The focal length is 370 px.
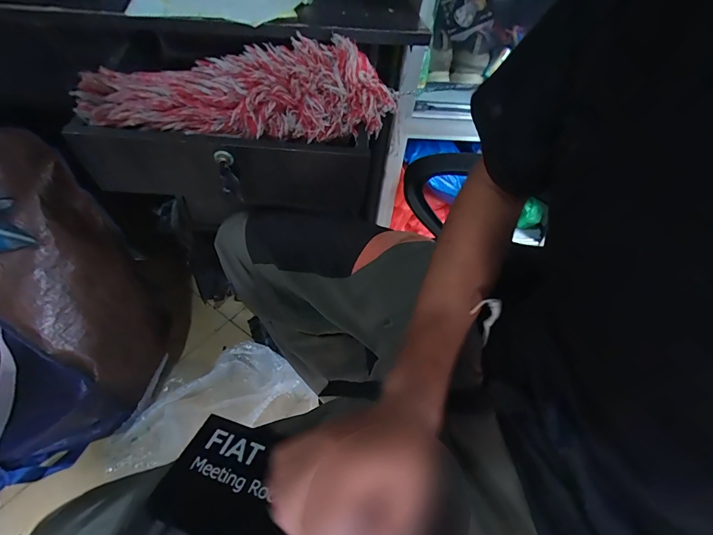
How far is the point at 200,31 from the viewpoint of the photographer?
471mm

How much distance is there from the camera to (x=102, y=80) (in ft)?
1.323

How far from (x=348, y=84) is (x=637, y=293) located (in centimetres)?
35.3

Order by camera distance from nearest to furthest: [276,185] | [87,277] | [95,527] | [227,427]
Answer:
[95,527] < [227,427] < [276,185] < [87,277]

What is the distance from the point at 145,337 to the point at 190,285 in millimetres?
231

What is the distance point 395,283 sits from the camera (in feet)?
1.441

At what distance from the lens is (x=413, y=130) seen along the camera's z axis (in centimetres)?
78.6

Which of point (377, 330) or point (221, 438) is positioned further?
point (377, 330)

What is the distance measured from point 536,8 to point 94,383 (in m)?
1.260

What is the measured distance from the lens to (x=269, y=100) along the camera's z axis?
15.84 inches

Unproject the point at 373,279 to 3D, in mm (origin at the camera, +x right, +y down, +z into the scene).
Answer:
(20, 14, 441)

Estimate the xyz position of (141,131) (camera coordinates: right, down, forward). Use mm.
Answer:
(-239, -150, 408)

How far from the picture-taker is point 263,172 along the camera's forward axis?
469 mm

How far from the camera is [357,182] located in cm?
58.8

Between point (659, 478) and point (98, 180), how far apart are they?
0.585 meters

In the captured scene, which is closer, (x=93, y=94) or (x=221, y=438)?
(x=221, y=438)

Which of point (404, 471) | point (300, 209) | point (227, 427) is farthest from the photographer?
point (300, 209)

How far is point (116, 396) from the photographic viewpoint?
2.346ft

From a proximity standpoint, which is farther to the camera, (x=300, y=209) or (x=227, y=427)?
(x=300, y=209)

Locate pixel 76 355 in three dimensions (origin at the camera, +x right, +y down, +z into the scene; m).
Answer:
(-0.485, 0.152, 0.636)

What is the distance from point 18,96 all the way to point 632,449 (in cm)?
111.0

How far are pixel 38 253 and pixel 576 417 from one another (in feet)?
2.465

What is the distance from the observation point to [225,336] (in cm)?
95.9
